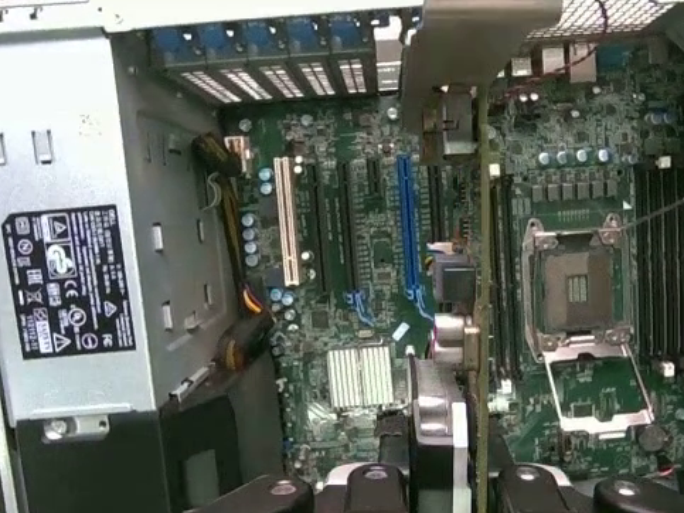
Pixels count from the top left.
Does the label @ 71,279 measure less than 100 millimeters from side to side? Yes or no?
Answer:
Yes
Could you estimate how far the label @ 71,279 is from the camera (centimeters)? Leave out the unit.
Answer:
24.1
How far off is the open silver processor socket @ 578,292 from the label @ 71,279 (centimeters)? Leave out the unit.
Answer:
30.8
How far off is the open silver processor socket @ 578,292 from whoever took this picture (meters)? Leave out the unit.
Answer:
0.394
